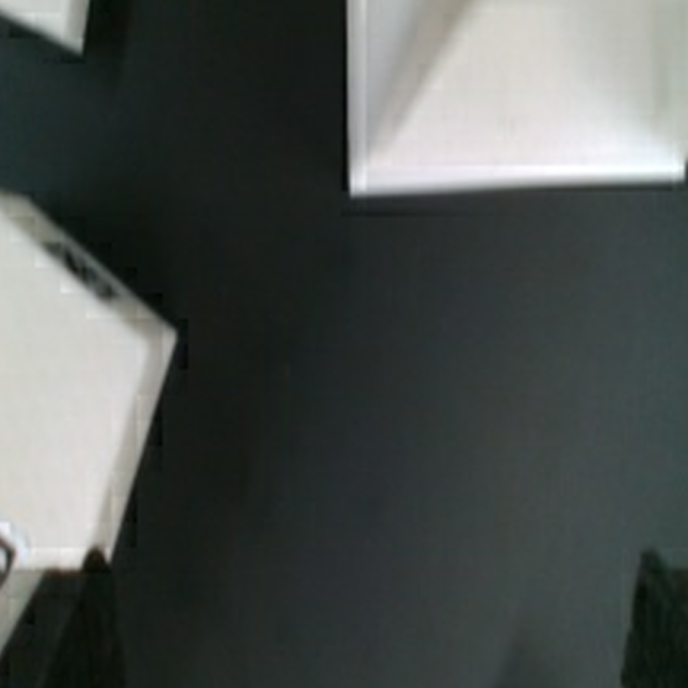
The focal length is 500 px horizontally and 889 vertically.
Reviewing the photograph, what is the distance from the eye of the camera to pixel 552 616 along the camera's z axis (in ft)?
0.639

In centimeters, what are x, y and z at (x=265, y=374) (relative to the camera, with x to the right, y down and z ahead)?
(-2.9, 0.6, 18.4)

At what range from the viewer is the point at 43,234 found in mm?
162

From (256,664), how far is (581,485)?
129 millimetres

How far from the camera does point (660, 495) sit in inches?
7.70

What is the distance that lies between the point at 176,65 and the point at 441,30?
94 mm

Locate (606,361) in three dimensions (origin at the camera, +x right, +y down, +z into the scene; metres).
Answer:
(0.100, 0.004, 0.192)

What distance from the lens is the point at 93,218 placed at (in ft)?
0.582

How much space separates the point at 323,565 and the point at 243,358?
0.053 m

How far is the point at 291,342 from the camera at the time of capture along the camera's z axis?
0.184 metres

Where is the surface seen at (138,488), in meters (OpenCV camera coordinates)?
(-0.074, 0.029, 0.183)

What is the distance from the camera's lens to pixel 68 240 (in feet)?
0.573

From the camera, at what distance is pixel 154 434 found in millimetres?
183

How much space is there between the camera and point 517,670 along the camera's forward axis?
0.639 feet

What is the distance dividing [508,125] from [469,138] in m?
0.014

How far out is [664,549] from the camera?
197 millimetres

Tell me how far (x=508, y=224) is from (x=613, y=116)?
4.5 centimetres

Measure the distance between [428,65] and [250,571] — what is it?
0.404 feet
